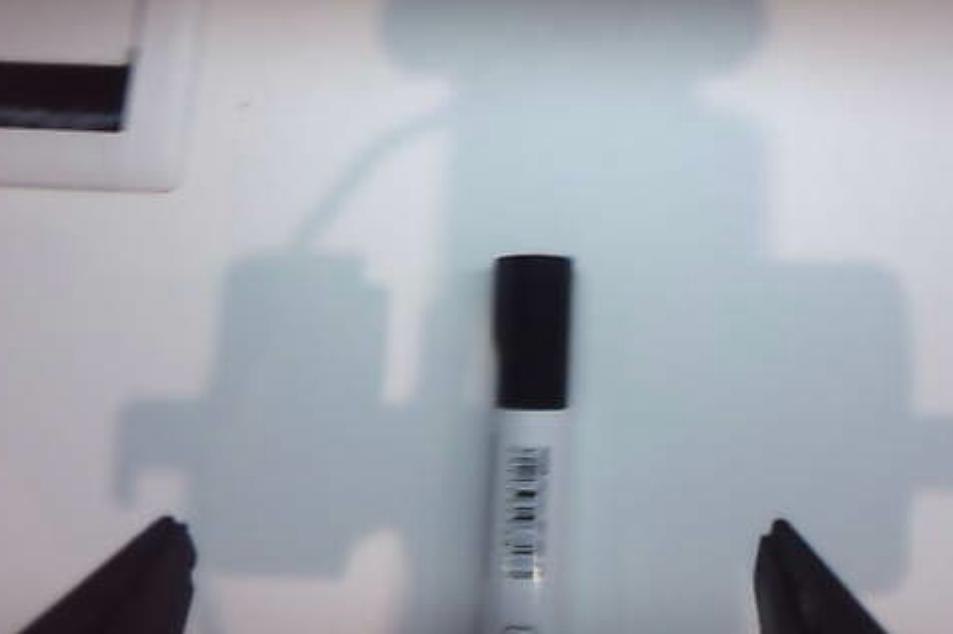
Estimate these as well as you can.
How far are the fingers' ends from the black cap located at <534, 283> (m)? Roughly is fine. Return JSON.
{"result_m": 0.09}
